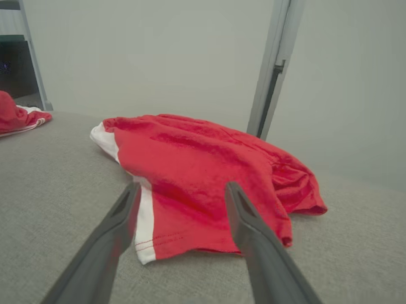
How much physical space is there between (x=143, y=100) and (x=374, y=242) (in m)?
0.75

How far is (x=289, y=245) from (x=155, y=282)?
0.405ft

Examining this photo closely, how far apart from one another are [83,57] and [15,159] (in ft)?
2.21

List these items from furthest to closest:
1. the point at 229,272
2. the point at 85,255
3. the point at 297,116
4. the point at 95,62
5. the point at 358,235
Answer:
the point at 95,62
the point at 297,116
the point at 358,235
the point at 229,272
the point at 85,255

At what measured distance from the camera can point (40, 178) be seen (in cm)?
23.8

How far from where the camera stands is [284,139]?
26.29 inches

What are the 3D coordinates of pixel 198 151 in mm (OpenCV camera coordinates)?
(-6, 0, 252)

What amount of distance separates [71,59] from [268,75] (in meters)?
0.75

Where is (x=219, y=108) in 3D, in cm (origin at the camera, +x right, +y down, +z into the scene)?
(5.1, -13.9, 69.6)

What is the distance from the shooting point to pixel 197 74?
2.211 ft

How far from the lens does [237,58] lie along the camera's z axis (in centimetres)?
62.1

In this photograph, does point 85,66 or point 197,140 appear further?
point 85,66

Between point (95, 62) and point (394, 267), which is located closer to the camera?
point (394, 267)

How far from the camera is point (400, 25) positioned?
0.48 m

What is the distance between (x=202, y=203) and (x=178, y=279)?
73 millimetres

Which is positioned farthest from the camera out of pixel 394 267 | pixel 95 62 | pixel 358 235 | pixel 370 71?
pixel 95 62

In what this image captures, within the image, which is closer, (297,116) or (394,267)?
(394,267)

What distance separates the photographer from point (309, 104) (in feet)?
1.99

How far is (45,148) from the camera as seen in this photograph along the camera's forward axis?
307 mm

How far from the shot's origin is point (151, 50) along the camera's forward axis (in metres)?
0.69

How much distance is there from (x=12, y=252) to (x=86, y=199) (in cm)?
7.9

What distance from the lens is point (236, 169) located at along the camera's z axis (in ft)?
0.75

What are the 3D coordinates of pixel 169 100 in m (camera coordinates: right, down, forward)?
(-0.117, -0.181, 0.742)
